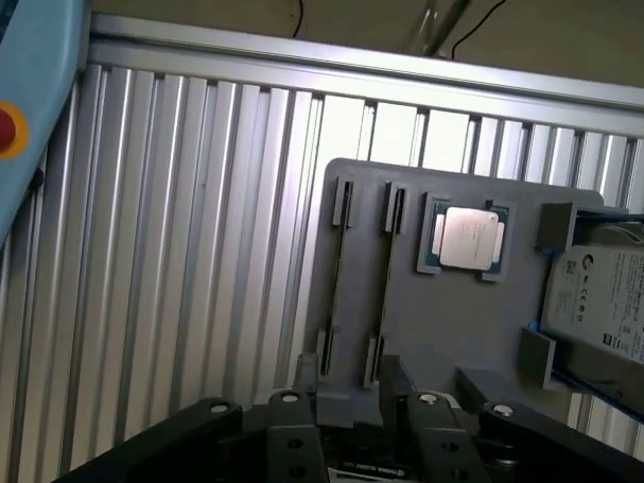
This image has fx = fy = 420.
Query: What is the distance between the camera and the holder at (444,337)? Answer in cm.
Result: Estimated at 31.3 cm.
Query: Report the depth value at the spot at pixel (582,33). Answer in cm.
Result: Estimated at 118.1 cm.
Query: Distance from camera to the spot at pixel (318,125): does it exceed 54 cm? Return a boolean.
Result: False
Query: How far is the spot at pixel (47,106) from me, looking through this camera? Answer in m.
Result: About 0.269 m.
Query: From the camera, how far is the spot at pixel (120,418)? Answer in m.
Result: That's 0.318 m.
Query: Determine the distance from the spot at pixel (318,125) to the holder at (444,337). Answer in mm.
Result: Somewhere around 185 mm.
